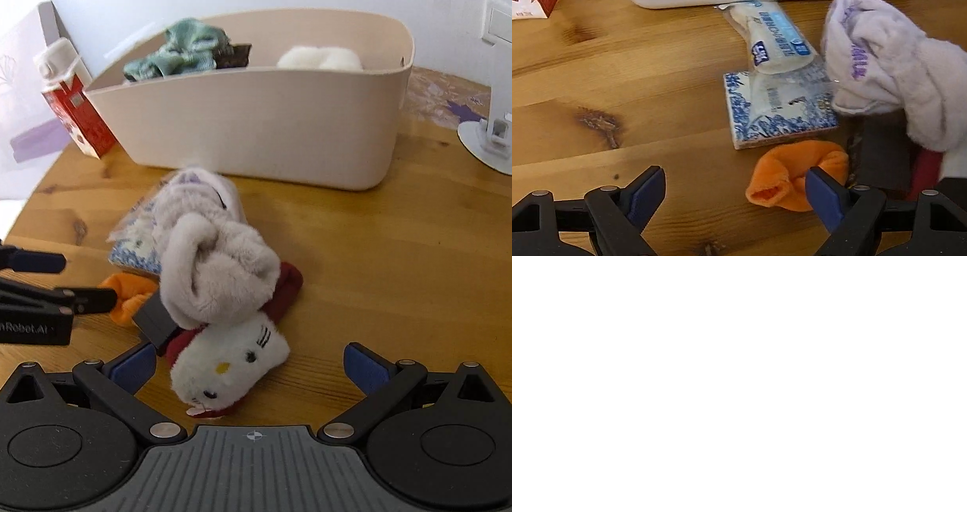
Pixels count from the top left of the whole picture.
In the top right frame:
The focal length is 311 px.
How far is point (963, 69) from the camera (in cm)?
13.2
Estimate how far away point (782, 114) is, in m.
0.184
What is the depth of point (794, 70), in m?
0.183
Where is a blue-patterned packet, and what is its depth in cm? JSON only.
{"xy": [779, 108], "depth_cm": 18.4}
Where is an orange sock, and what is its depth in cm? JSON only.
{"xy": [793, 179], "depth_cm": 17.4}
